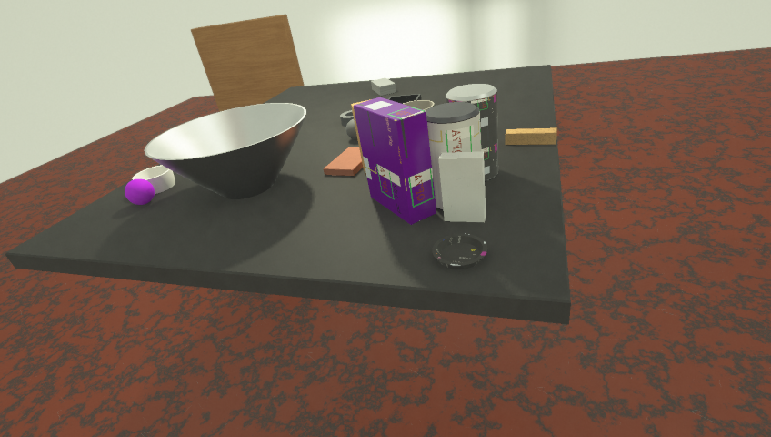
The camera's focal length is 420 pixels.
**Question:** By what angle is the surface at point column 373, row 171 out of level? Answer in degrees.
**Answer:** 90°.

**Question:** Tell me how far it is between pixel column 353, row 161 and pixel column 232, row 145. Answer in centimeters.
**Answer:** 22.2 centimetres.

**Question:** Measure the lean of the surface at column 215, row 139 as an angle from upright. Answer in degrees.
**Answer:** 37°.

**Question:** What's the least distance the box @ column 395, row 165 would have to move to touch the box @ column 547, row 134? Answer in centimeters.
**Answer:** 20.8 centimetres.

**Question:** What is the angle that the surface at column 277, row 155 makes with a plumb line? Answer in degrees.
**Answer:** 38°.

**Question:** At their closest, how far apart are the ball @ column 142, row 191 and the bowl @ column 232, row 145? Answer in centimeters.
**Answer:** 7.2 centimetres.

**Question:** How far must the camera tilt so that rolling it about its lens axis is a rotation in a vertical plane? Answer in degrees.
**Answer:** 30°.

